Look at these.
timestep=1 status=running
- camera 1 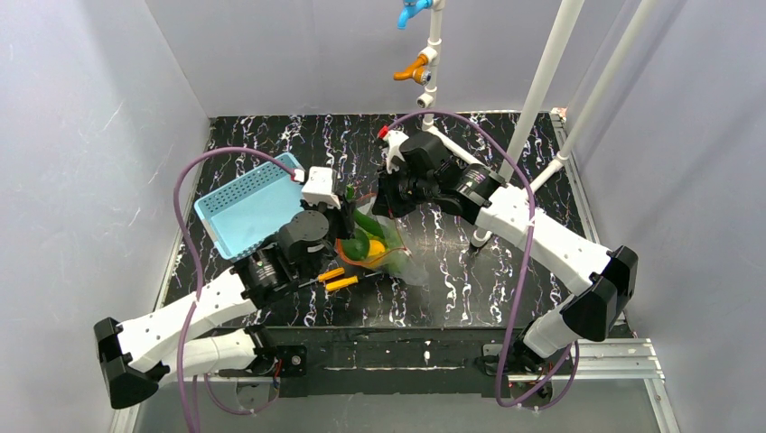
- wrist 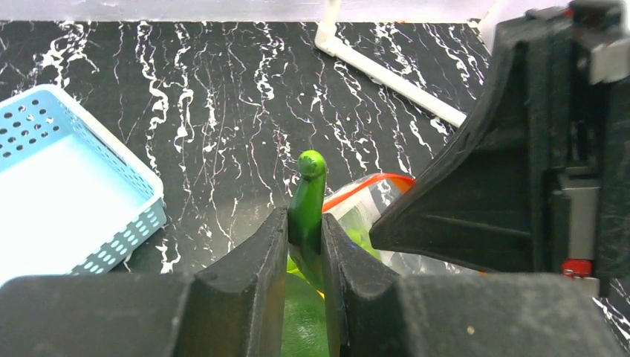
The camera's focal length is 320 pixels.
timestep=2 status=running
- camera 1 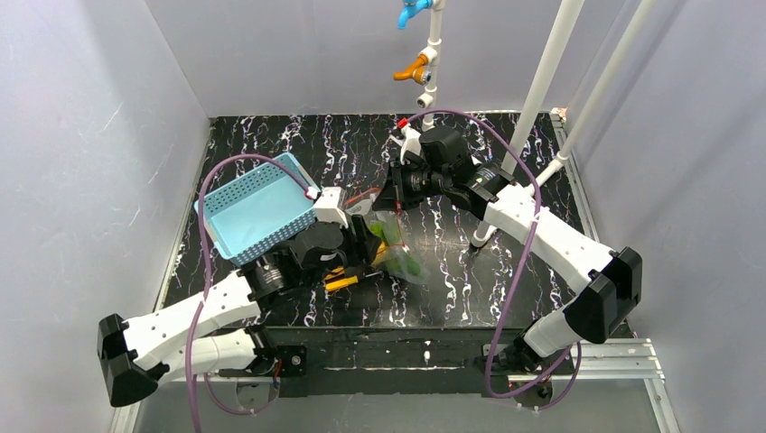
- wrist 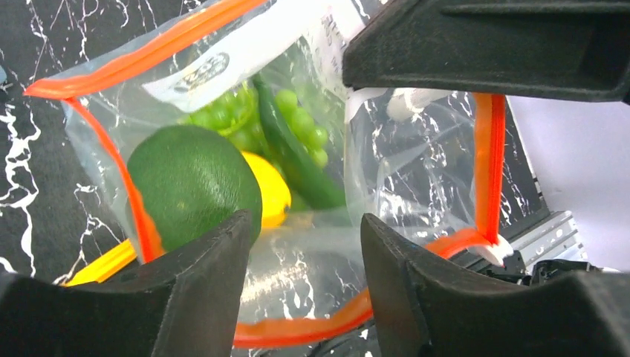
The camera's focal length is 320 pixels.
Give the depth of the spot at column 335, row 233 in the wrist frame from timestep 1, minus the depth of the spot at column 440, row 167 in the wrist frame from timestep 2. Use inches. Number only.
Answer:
-14.6
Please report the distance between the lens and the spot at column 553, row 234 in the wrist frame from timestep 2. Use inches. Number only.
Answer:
23.2
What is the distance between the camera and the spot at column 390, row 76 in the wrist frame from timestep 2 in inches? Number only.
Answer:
4.2
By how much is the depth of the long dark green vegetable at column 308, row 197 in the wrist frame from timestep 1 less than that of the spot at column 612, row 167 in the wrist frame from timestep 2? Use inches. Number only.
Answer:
16.1
